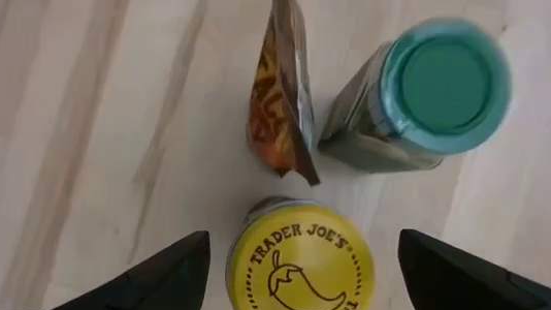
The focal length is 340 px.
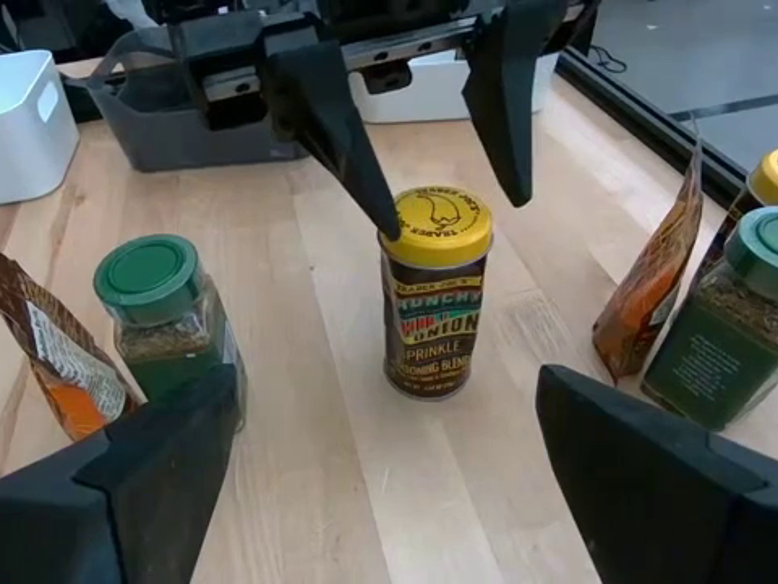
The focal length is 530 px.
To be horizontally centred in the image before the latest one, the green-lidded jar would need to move left.
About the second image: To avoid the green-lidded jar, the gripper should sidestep left.
